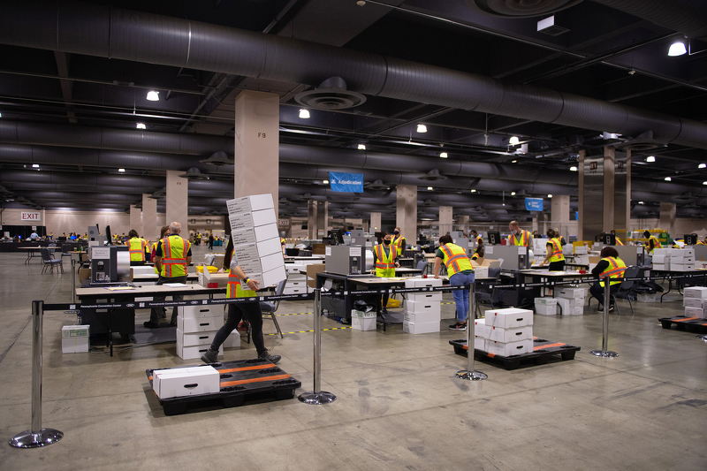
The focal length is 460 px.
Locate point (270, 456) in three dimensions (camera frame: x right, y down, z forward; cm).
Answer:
(-57, 152, 319)

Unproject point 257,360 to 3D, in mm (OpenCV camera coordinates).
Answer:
(-1060, 1387, 5121)

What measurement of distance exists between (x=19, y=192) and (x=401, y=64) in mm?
30318

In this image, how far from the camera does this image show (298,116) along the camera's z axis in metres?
12.4

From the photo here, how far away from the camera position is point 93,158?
1491cm

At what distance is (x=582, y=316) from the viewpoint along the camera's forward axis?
9.23 metres

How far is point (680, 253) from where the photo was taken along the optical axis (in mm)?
11672

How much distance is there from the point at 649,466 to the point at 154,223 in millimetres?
23122

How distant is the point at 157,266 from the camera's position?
7418 mm

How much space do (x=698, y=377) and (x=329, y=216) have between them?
45435mm

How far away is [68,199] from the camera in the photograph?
32.5 metres

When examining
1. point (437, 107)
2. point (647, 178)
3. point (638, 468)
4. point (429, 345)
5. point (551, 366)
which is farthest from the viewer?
point (647, 178)

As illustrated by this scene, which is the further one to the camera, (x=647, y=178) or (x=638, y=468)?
(x=647, y=178)

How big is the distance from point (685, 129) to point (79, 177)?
75.7ft

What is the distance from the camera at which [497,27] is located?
6.98 metres

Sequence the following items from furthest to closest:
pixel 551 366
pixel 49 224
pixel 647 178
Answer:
pixel 49 224 > pixel 647 178 > pixel 551 366

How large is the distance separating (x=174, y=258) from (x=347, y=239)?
3.92 meters

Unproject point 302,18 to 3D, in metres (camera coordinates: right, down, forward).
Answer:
(-0.77, -3.28, 7.02)

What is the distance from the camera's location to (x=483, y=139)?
14.8 meters

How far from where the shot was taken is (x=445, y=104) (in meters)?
8.48

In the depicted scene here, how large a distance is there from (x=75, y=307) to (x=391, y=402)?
2839 millimetres

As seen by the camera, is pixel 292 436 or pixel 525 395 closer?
pixel 292 436
